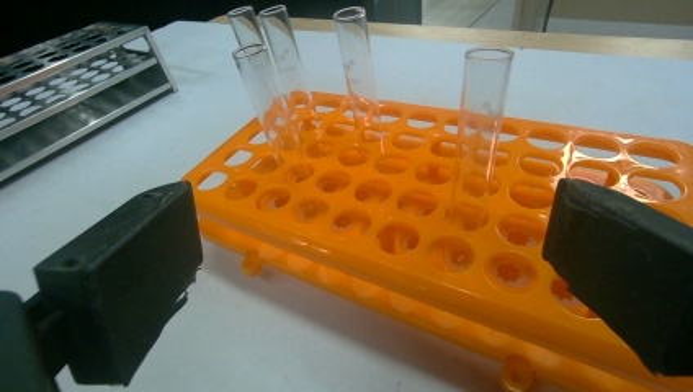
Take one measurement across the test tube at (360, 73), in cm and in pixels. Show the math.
Physical size ≈ 1.5 cm
Opposite edges: (345, 77), (373, 71)
Size in the image = sqrt((373 - 345)^2 + (77 - 71)^2) = 29 px
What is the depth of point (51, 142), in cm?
33.7
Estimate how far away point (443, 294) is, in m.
0.132
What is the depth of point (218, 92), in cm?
40.0
